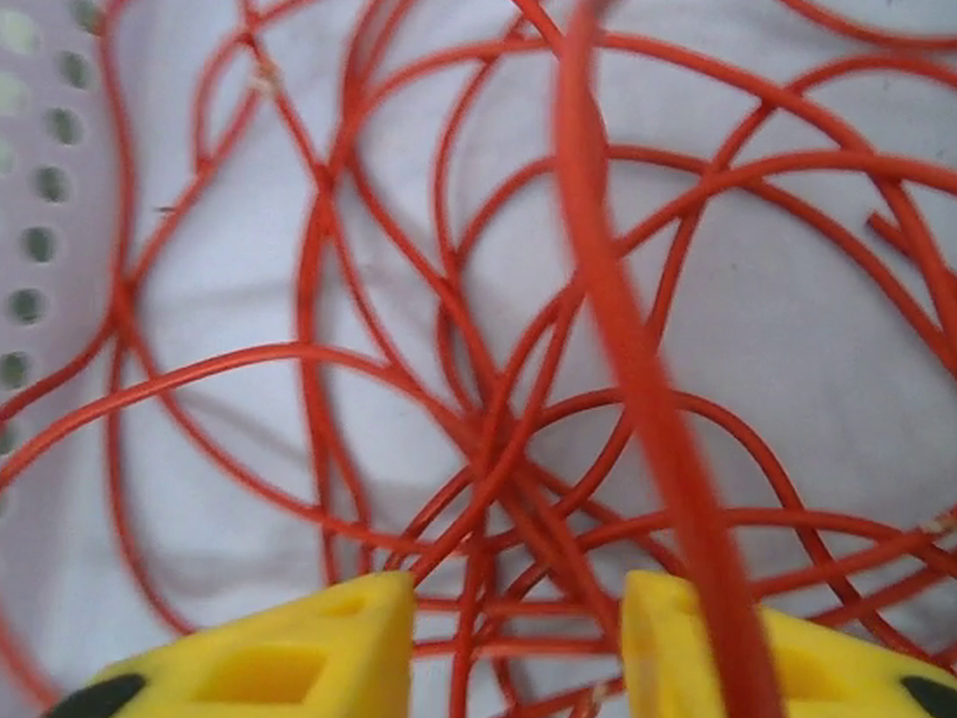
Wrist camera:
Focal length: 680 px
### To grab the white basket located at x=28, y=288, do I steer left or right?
left

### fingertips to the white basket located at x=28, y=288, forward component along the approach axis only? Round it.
0.07 meters

